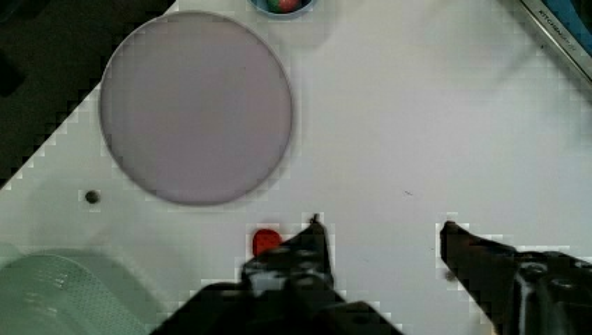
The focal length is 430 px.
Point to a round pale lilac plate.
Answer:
(194,108)

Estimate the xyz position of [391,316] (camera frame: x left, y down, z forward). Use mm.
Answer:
(-103, 175, 494)

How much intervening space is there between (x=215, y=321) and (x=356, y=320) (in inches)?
1.14

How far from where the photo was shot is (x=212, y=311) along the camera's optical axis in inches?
3.67

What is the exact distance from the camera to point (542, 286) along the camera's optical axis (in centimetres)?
11.5

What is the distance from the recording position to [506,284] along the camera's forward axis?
131 millimetres

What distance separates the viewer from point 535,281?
11.8cm

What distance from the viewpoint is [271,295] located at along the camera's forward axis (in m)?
0.109

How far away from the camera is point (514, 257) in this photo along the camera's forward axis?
133mm

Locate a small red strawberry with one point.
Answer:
[267, 242]

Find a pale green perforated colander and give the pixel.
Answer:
(63,293)

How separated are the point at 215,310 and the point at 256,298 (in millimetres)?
15

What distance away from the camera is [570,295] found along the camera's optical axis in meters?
0.107

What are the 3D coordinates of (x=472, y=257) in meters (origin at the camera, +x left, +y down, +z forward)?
(-0.061, 0.034, 0.154)

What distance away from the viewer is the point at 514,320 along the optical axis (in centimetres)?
12.6
